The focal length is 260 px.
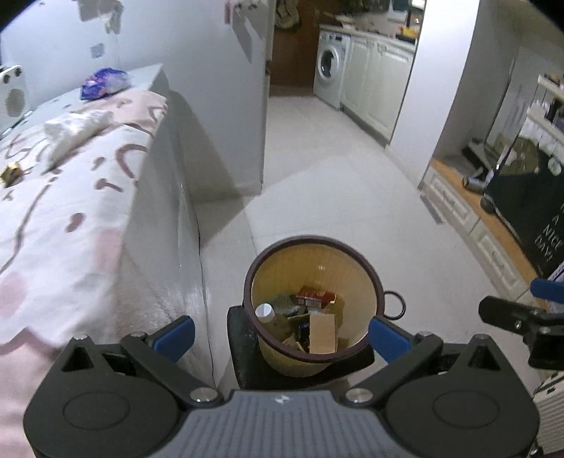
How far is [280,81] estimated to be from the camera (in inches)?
105.63

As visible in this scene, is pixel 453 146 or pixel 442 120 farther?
pixel 453 146

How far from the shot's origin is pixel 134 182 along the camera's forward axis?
0.250 meters

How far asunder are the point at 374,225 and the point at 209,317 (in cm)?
93.6

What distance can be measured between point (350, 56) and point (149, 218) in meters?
2.475

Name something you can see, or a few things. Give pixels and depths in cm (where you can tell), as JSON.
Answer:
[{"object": "grey cabinet", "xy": [165, 218]}, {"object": "pink patterned cloth", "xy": [63, 197], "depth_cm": 20.0}, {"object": "white-capped bottle", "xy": [264, 311]}, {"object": "red packet", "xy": [315, 295], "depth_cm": 58.8}, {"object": "cardboard box", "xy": [323, 333], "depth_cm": 47.3}, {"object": "yellow trash bin", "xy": [363, 282], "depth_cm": 50.5}]

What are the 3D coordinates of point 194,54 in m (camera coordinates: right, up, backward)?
(-0.338, 0.783, -0.748)

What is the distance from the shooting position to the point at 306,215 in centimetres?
132.6

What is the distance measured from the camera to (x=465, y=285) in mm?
1118

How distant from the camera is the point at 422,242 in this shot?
4.193 ft

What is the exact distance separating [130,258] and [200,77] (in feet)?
3.058

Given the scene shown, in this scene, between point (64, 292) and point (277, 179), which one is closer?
point (64, 292)

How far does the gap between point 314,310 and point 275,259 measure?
0.161 meters

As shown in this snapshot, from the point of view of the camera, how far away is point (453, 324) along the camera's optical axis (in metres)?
0.981

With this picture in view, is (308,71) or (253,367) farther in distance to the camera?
(308,71)

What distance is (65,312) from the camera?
128 millimetres

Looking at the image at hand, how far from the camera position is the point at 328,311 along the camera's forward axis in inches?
23.50

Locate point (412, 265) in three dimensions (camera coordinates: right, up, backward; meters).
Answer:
(0.641, -0.041, -1.174)
